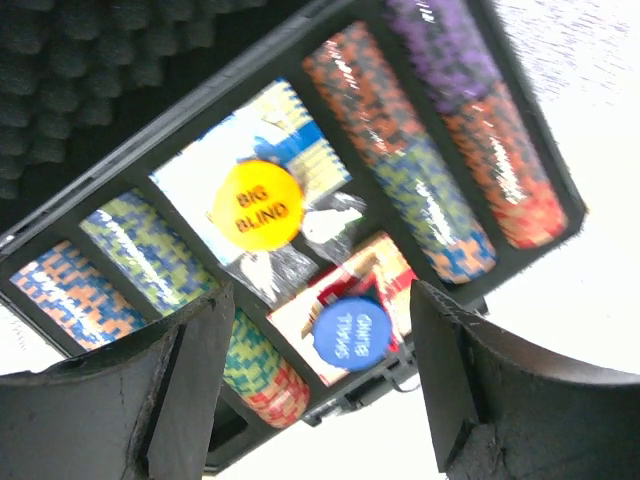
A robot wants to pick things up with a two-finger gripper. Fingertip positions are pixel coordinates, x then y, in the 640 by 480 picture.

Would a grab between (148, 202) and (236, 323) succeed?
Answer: No

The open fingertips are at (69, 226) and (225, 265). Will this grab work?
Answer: No

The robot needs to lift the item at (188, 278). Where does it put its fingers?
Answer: [[88, 188], [196, 303]]

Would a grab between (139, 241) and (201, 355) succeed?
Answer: No

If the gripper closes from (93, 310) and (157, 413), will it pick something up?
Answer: No

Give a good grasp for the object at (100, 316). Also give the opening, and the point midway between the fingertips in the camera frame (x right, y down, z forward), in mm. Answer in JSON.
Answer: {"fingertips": [[25, 229], [119, 351]], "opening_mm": 88, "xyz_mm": [-147, 31, 228]}

